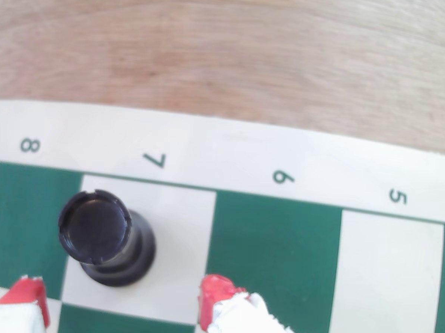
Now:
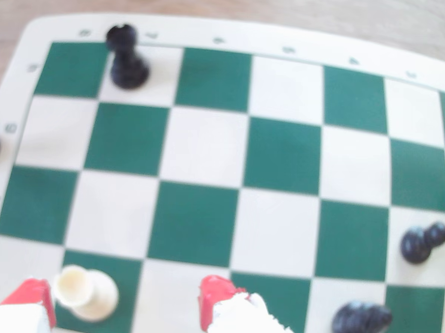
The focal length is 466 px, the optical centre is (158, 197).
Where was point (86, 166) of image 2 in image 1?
out of view
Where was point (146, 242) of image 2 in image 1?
out of view
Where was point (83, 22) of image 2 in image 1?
[27, 119]
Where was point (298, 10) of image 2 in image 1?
[409, 106]
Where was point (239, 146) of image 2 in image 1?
out of view
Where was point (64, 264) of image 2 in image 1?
out of view
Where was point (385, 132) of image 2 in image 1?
out of view
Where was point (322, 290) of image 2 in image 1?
out of view
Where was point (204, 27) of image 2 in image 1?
[256, 143]
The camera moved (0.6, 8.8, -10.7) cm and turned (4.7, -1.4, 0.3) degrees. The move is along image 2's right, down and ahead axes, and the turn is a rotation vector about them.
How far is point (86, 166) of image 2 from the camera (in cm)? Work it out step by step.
In image 1: out of view, so can't triangulate
Estimated depth ≈ 21.7 cm
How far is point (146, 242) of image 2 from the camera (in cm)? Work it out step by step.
In image 1: out of view, so can't triangulate
Estimated depth ≈ 20.2 cm
